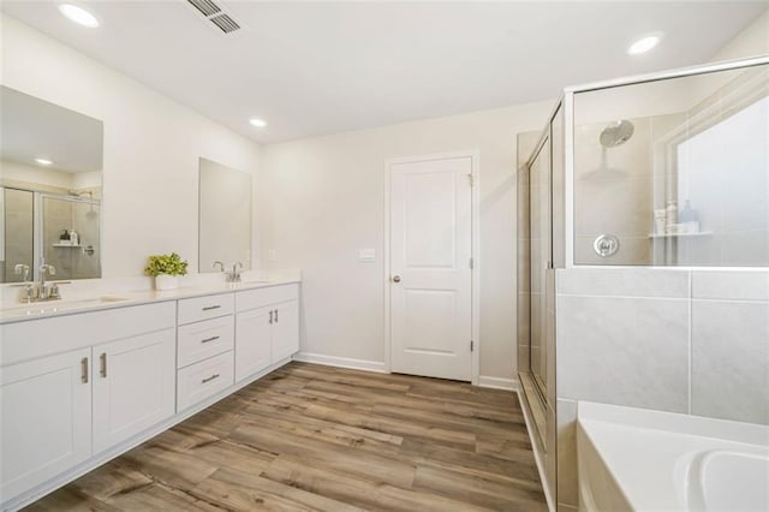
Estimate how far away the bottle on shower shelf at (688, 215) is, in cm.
167.4
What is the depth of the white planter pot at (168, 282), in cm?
221.1
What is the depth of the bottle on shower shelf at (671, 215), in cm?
179.4
